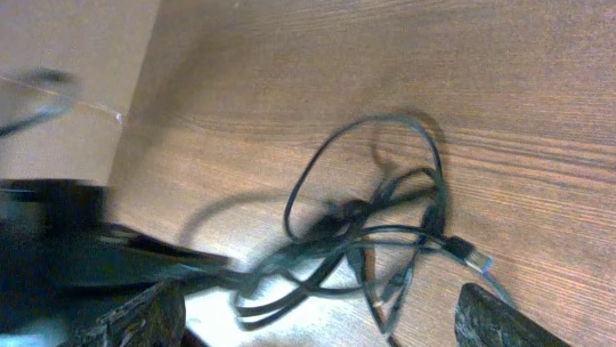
Question: Depth order question: does pixel (x=364, y=16) come after pixel (x=229, y=118) going away from the camera? (Y/N)
Answer: N.

Question: Compute the depth of pixel (x=219, y=158) in camera coordinates. No need to be exact. Say it as you would aloud.
Answer: Six hundred fifteen millimetres.

Question: camera to pixel (x=311, y=271) distance pls
No need to be exact. Say it as you would aloud.
Answer: Four hundred thirty millimetres.

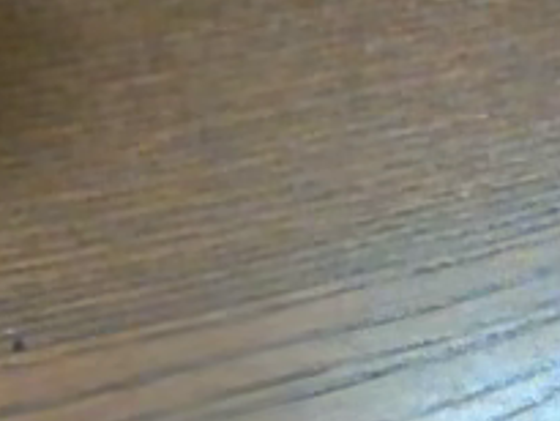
Question: Compute the depth of pixel (x=383, y=315) in camera coordinates. No need to be exact. Say it as you would aloud.
Answer: One hundred sixty-one millimetres.

Question: camera to pixel (x=113, y=195) distance pls
No need to be exact. Say it as you would aloud.
Answer: One hundred forty-two millimetres.

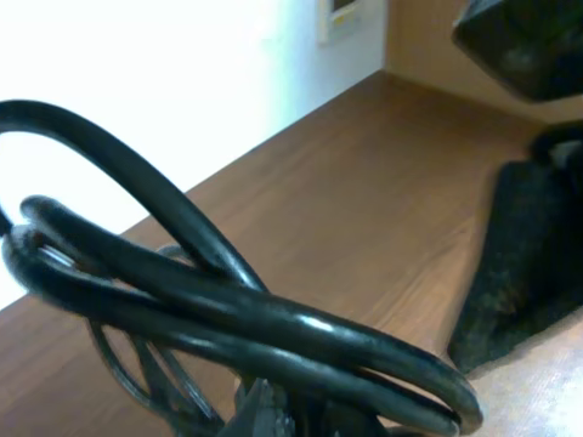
Question: Compute the depth of pixel (x=409, y=369) in camera coordinates. No need to be exact. Say it as you would aloud.
Answer: Seventy-eight millimetres.

Question: camera to pixel (x=262, y=158) distance pls
No need to be exact. Say it as you would aloud.
Answer: Seven hundred seventy millimetres.

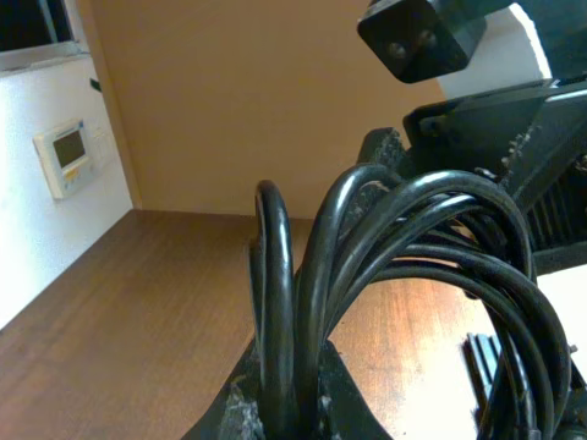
Question: Compute the depth of pixel (x=38, y=164) in camera coordinates. No need to be exact. Say it as you would aloud.
Answer: Seven hundred nineteen millimetres.

Question: camera to pixel (x=305, y=304) distance pls
No need to be exact. Say it as you would aloud.
Answer: Seventy-nine millimetres.

